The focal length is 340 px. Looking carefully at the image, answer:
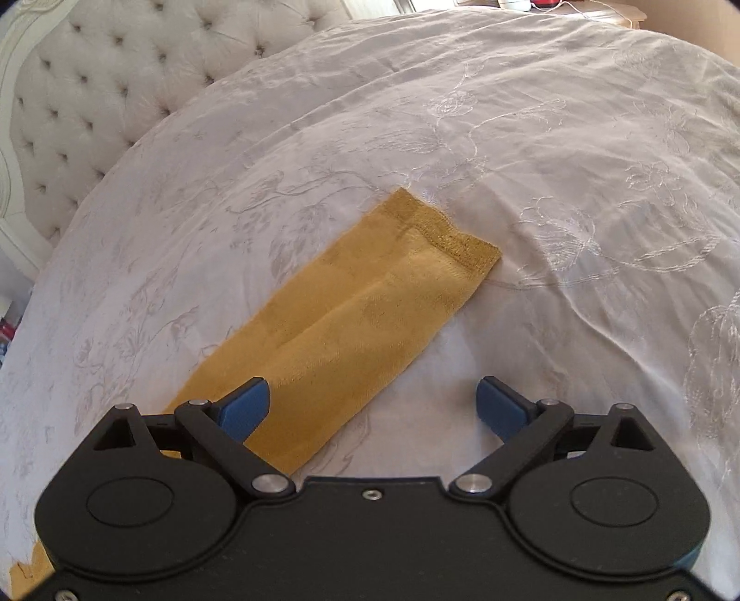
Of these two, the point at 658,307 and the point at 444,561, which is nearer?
the point at 444,561

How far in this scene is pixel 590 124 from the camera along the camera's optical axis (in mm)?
167

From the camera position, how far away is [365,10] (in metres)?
0.66

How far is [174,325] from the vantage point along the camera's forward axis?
24.6cm

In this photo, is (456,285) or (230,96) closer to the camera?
(456,285)

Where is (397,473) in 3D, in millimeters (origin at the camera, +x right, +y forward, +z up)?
(9, 118, -63)

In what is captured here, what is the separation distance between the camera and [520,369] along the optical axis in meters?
0.12

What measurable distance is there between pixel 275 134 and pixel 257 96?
0.14 meters

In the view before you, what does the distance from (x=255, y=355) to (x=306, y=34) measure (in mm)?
868

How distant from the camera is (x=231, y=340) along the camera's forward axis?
0.628 ft

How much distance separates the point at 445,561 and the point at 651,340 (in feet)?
0.36

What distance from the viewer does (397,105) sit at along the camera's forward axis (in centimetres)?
28.4

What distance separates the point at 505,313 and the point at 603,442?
0.263 feet

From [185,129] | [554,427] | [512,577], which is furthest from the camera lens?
[185,129]

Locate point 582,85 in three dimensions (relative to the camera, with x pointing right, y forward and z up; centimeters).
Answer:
(16.1, 19.0, 17.0)

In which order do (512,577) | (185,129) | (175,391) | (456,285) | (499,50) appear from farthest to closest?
1. (185,129)
2. (499,50)
3. (175,391)
4. (456,285)
5. (512,577)

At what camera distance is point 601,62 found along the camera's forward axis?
7.60 inches

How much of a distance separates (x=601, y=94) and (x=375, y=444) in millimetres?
270

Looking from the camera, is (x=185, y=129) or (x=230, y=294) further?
(x=185, y=129)

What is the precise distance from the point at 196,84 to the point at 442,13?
0.65 m

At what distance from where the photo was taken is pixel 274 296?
0.20 meters

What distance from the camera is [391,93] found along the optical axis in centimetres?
31.4

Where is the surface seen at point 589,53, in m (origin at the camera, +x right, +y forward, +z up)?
(0.201, 0.209, 0.235)
